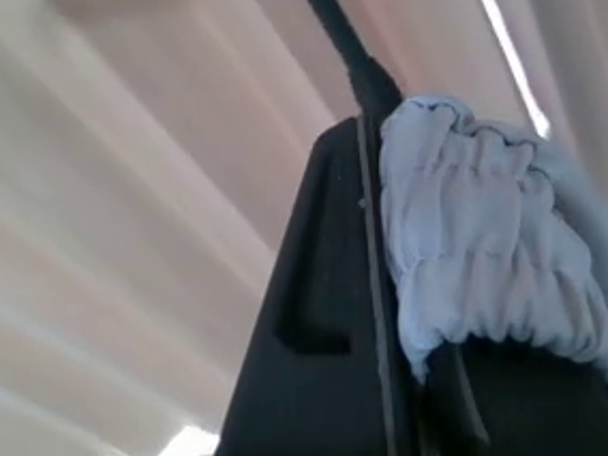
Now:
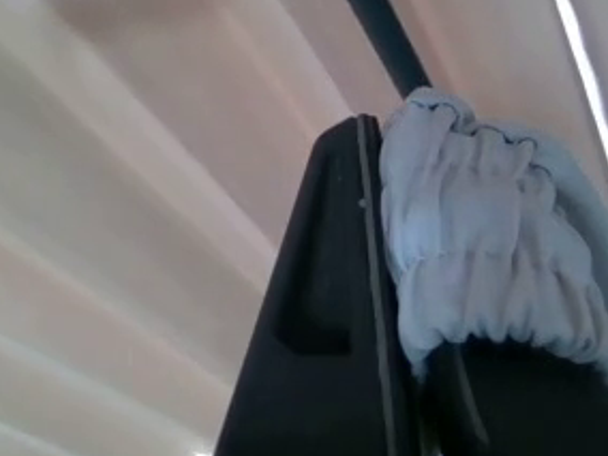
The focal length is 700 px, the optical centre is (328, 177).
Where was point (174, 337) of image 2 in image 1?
[160, 308]
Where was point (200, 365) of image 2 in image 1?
[188, 345]
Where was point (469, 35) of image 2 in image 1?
[409, 24]
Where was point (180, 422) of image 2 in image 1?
[170, 397]
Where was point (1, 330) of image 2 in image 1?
[3, 302]
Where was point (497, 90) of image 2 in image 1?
[437, 73]
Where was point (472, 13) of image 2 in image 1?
[410, 5]
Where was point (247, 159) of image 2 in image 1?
[222, 137]
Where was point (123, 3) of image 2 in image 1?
out of view
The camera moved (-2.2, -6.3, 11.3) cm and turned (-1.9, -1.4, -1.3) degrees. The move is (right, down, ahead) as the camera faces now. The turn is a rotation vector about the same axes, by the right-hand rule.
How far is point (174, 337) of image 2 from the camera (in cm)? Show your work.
Same point in image 1: (160, 308)
Lens distortion: small
With the camera's turn undone = (160, 308) rotated by (1.9, 1.4, 1.3) degrees = (176, 280)
Disparity in y = 280 - 337 = -57 px
Pixels from centre = 280 - 177 = 103 px
Depth = (focal length * move down - pixels from centre * move ahead) / disparity = (700 * (-6.3) - 103 * 11.3) / (-57) = (-4410 - 1163.9) / (-57) = -5573.9 / (-57) = 97.8 cm
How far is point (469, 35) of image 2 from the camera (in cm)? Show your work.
Same point in image 1: (409, 24)
Lens distortion: small
With the camera's turn undone = (409, 24) rotated by (1.9, 1.4, 1.3) degrees = (431, 1)
Disparity in x = 431 - 469 = -38 px
Pixels from centre = 431 - 328 = 103 px
Depth = (focal length * move right - pixels from centre * move ahead) / disparity = (700 * (-2.2) - 103 * 11.3) / (-38) = (-1540 - 1163.9) / (-38) = -2703.9 / (-38) = 71.2 cm
